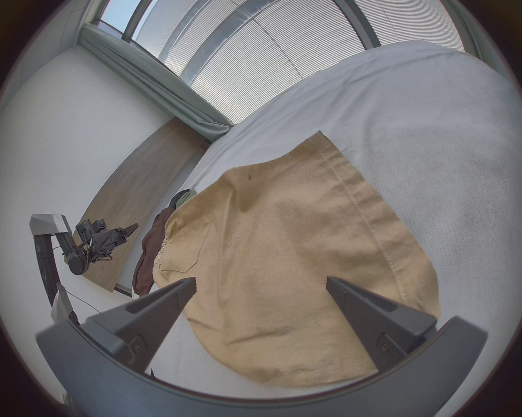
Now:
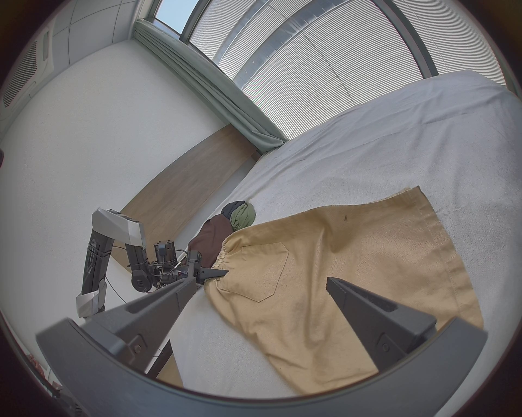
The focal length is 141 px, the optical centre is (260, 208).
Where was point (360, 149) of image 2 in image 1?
[285, 118]
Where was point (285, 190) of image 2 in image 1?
[221, 170]
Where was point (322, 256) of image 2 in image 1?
[230, 217]
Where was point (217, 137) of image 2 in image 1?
[163, 132]
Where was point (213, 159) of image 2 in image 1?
[161, 154]
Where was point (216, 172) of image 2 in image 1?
[165, 168]
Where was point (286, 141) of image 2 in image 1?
[232, 126]
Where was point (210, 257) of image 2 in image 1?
[158, 247]
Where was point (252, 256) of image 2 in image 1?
[186, 235]
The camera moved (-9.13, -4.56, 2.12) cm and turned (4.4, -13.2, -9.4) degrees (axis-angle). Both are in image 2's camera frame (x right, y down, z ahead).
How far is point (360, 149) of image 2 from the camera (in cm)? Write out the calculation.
In image 1: (285, 118)
Lens distortion: too large to triangulate
Estimated depth ~ 34.2 cm
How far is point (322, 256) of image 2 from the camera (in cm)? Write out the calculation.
In image 1: (230, 217)
Lens distortion: too large to triangulate
Estimated depth ~ 19.3 cm
